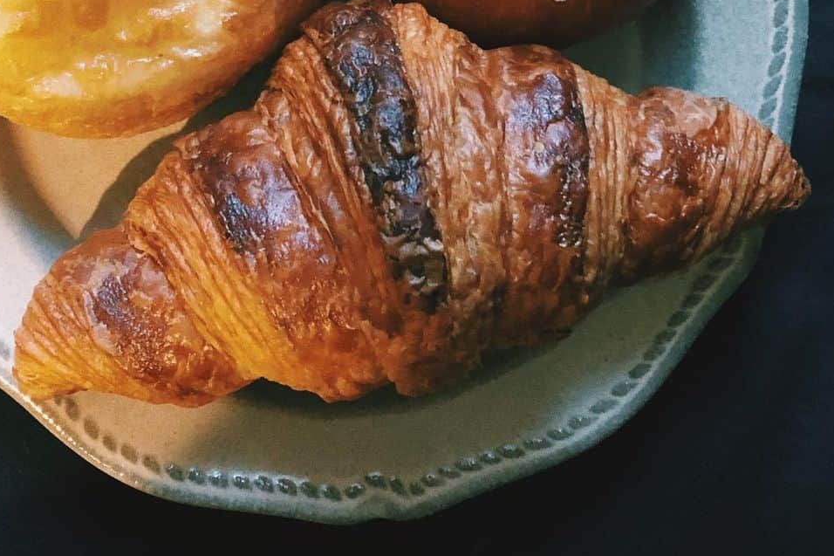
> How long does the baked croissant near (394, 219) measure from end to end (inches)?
6.1 inches.
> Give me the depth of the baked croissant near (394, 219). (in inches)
10.3 inches.
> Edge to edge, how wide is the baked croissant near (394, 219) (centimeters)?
8.0 centimeters.
